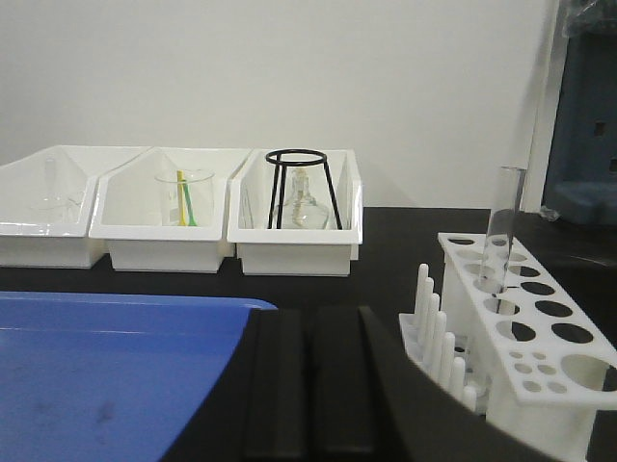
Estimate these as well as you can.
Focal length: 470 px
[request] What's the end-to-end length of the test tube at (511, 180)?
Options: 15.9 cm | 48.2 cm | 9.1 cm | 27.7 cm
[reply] 9.1 cm
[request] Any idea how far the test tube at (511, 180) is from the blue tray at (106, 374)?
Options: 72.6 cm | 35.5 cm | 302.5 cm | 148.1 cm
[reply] 35.5 cm
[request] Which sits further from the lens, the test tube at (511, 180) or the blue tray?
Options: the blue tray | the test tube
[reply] the blue tray
